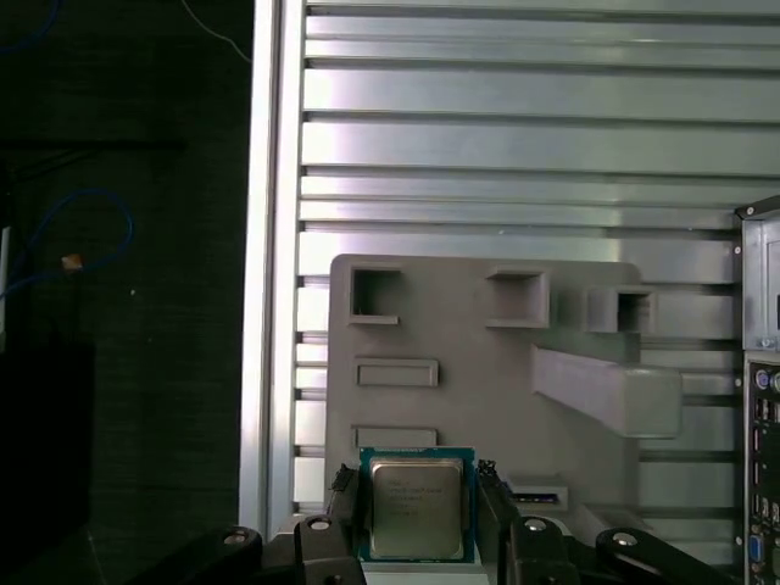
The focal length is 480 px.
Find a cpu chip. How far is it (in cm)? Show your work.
Pixel: (418, 508)
Edges: (417, 458), (417, 558)
Span in the image = 558 - 458 = 100 px
Physical span ≈ 3.0 cm
Distance = focal length · physical span / span in the image = 480 · 3.0 / 100 = 14.4 cm
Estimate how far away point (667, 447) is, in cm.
34.0
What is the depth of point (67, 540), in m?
1.166
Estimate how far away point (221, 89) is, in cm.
121.8
